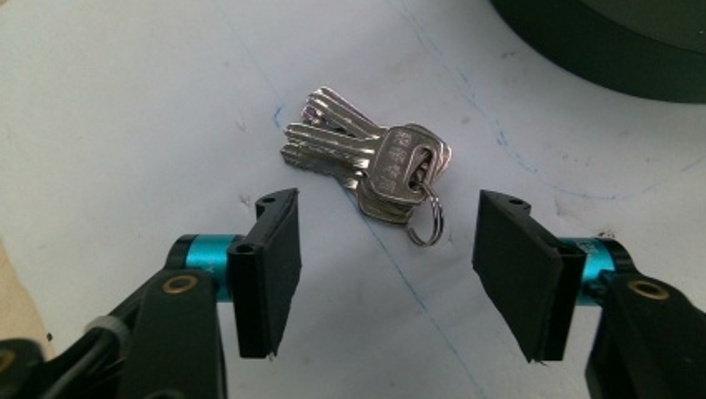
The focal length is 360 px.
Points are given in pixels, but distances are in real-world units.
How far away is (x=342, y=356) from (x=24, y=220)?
0.450ft

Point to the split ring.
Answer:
(428, 225)

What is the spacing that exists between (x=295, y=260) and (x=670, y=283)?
112 millimetres

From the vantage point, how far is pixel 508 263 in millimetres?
78

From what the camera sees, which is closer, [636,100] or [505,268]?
[505,268]

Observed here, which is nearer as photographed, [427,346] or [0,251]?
[427,346]

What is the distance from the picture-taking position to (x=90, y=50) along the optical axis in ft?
0.472

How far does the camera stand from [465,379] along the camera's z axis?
0.375 feet

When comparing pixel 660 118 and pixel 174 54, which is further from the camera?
pixel 174 54

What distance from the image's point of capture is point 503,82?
0.391ft

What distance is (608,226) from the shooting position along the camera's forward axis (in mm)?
111

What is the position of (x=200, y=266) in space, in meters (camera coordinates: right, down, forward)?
(-0.033, 0.014, 0.077)

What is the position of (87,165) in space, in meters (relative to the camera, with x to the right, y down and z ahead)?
(-0.104, -0.013, 0.140)

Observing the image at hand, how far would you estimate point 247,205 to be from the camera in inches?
5.10

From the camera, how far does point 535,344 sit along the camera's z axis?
6.7cm

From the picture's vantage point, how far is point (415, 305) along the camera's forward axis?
0.118m

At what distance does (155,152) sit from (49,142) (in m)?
0.048

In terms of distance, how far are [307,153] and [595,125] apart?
94 millimetres
